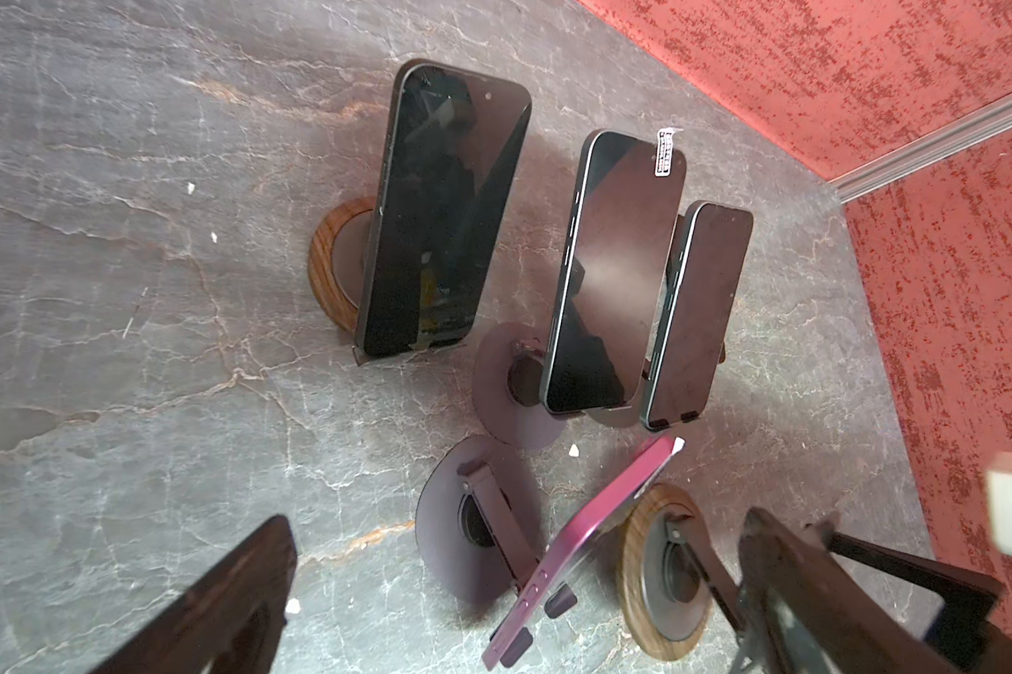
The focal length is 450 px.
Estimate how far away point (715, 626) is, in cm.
35.1
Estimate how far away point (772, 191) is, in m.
0.66
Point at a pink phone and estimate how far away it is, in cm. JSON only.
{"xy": [604, 512], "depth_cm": 15.7}
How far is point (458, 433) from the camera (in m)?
0.29
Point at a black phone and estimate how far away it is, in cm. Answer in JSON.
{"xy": [458, 113], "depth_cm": 20.5}
